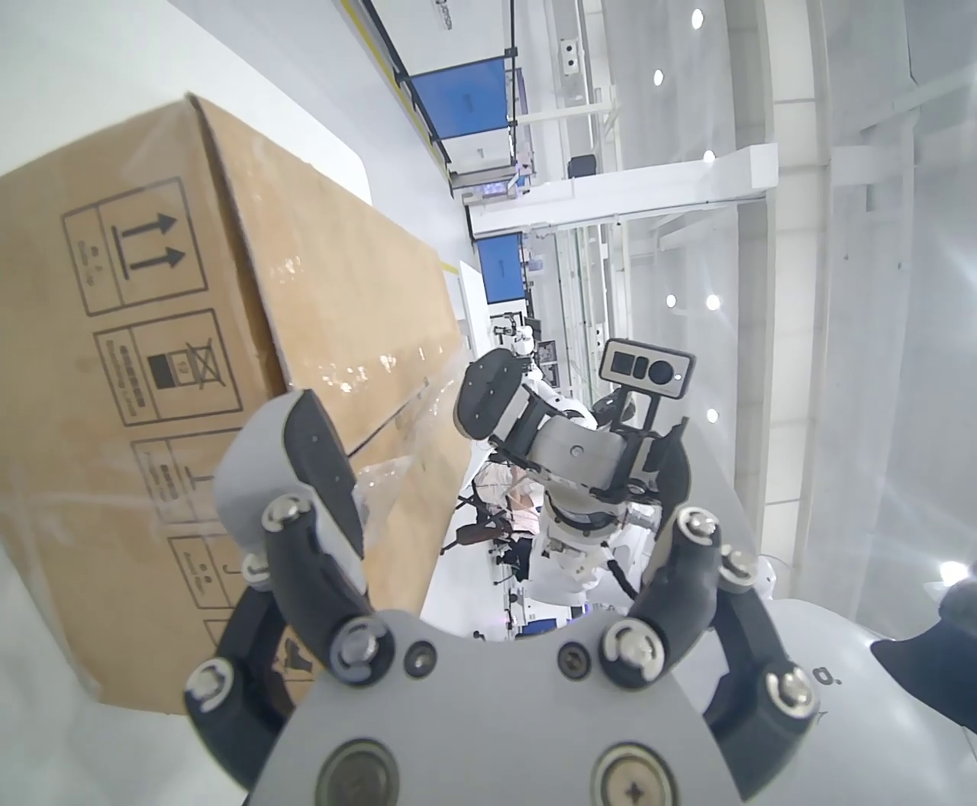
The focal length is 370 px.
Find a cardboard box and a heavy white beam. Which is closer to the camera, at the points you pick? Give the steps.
Cardboard box: at (185, 272), depth ≈ 10.4 cm
Heavy white beam: at (741, 175), depth ≈ 371.4 cm
Depths: 10.4 < 371.4
Closer: cardboard box
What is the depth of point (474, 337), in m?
1.69
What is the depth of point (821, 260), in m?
3.79
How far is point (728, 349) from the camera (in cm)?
495.0
